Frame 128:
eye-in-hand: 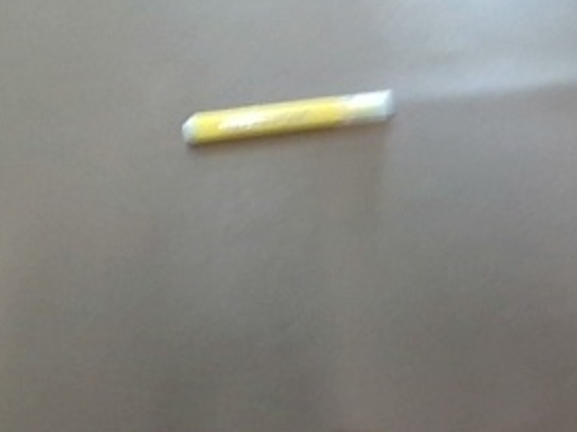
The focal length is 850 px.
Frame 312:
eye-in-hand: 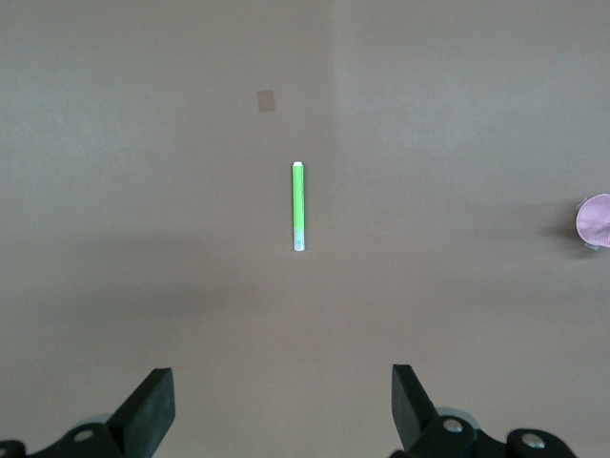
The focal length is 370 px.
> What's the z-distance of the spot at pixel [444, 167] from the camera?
roughly 55.6 cm
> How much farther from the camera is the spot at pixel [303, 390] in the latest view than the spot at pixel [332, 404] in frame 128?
21.7 cm
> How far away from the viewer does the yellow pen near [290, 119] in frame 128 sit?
roughly 56.7 cm
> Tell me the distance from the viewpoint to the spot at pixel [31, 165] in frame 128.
roughly 57.2 cm
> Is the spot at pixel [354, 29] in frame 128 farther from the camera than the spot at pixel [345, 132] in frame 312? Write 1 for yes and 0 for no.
1
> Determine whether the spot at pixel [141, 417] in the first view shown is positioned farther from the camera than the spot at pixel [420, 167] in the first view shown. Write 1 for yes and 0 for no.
0
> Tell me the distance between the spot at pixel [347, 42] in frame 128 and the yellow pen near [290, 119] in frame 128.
roughly 11.4 cm
